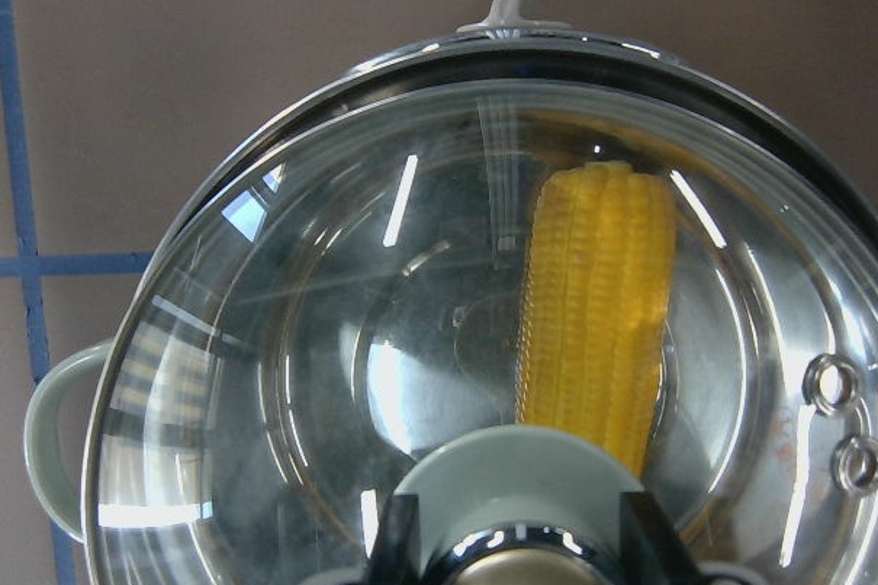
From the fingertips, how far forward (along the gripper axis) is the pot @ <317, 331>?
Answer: 10.4 centimetres
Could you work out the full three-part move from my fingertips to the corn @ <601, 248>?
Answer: 3.1 centimetres to the right, then 6.4 centimetres up, then 6.5 centimetres forward
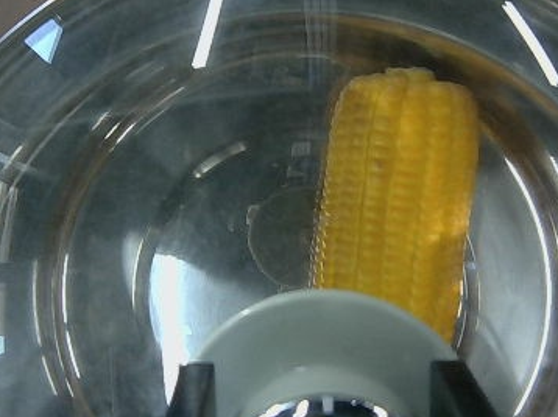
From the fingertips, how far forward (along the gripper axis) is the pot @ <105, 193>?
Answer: 8.9 centimetres
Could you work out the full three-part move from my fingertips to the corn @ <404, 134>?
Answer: 3.1 centimetres to the right, then 5.3 centimetres up, then 7.0 centimetres forward
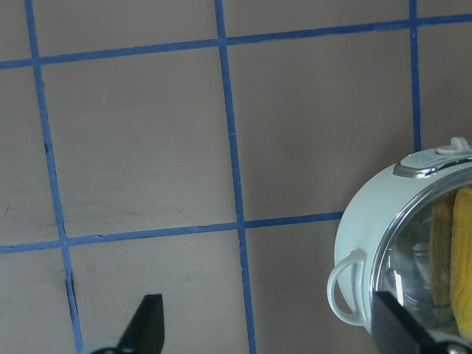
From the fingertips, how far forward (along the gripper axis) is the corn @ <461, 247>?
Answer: 21.6 centimetres
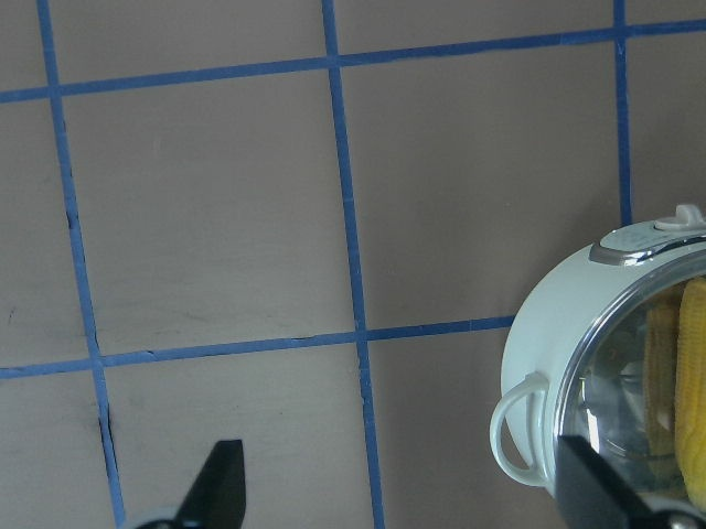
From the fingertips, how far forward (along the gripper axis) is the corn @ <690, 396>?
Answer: 21.5 centimetres
